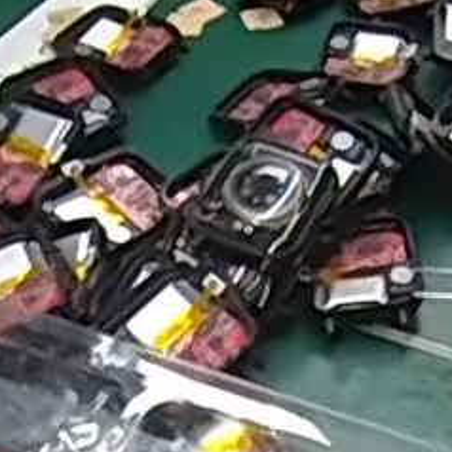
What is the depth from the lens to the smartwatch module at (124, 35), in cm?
46.9
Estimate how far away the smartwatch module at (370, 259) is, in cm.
37.0
